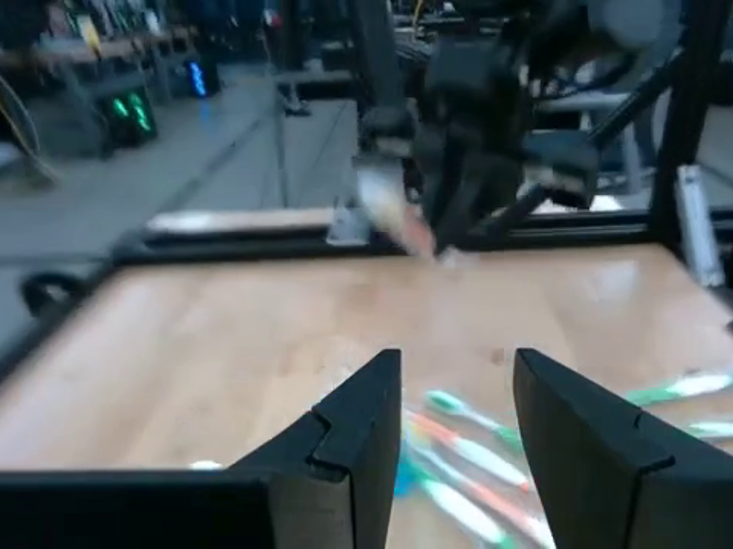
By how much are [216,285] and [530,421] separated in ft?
1.876

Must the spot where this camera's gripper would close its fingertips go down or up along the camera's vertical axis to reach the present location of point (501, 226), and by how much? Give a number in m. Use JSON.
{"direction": "up", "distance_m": 0.083}

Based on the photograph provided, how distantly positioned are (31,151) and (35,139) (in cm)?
11.3

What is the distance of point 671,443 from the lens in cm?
6.1

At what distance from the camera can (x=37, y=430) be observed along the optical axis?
43.0 cm

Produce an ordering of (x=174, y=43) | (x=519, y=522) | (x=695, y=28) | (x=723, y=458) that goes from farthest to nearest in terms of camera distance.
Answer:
(x=174, y=43) → (x=695, y=28) → (x=519, y=522) → (x=723, y=458)

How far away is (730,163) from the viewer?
3.179 metres

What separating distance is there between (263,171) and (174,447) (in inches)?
140.03

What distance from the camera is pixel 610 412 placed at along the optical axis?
0.233 feet

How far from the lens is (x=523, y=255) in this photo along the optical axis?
2.059 feet

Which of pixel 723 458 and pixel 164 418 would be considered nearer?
pixel 723 458

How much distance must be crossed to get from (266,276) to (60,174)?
410.7 cm

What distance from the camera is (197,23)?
5134 millimetres

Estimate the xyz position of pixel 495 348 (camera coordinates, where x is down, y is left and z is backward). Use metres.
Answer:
(0.072, -0.125, -0.470)

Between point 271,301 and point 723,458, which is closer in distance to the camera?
point 723,458

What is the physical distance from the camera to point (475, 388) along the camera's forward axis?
0.424m

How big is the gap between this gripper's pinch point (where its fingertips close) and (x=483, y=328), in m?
0.405

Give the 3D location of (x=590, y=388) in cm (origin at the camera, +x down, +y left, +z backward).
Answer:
(1.9, -3.8, -8.1)

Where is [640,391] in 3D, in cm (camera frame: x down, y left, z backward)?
(9.9, -23.2, -39.8)

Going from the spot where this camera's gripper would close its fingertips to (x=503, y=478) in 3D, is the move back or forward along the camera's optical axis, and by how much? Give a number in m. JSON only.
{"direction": "forward", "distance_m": 0.234}

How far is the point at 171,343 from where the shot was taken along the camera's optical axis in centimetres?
52.3

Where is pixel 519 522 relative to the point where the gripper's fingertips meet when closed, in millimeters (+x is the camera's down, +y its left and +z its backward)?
(142, -80, -204)

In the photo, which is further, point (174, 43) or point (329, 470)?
point (174, 43)

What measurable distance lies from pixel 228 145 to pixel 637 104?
14.009 ft

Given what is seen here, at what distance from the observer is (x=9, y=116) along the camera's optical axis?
13.171 feet

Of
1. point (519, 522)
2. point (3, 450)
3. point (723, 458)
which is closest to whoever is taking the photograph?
point (723, 458)

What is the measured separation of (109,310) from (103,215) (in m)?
2.972
